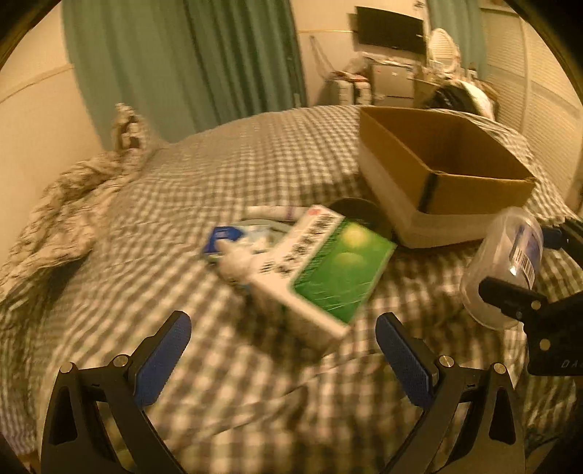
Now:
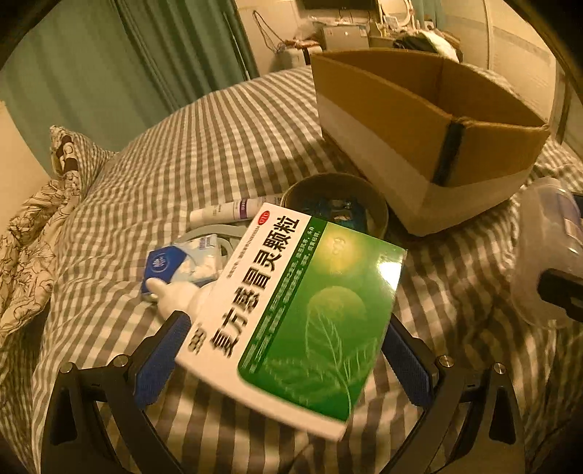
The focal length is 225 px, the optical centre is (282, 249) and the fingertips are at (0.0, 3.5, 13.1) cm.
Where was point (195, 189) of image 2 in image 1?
[251, 191]
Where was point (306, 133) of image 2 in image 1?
[345, 166]
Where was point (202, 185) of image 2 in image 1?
[257, 189]
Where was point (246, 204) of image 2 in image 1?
[292, 210]
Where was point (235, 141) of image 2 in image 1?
[287, 161]
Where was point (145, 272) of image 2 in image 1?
[209, 239]
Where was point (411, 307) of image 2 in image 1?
[398, 297]
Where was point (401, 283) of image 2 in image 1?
[394, 280]
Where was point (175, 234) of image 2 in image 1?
[231, 220]
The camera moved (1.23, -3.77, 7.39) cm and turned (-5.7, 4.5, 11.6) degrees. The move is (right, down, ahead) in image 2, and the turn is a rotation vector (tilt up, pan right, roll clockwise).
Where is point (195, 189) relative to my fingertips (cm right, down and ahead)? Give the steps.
In image 1: (251, 191)
Lens distortion: too large to triangulate
Depth by eye ≈ 26.8 cm
Right of the camera ≈ -11.3 cm
Down from the camera ≈ -7.7 cm
From the fingertips = (right, down, depth) - fingertips = (-11.3, -7.7, 26.8) - (0.0, 3.5, 13.1) = (-11.3, -11.2, 13.7) cm
Between the fingers? no
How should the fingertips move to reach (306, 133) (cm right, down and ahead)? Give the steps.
In image 1: (345, 166)
Lens distortion: too large to triangulate
Depth by eye ≈ 27.7 cm
Right of the camera ≈ 3.3 cm
Down from the camera ≈ -15.9 cm
From the fingertips = (right, down, depth) - fingertips = (3.3, -15.9, 27.7) - (0.0, 3.5, 13.1) = (3.3, -19.4, 14.6) cm
Between the fingers? no
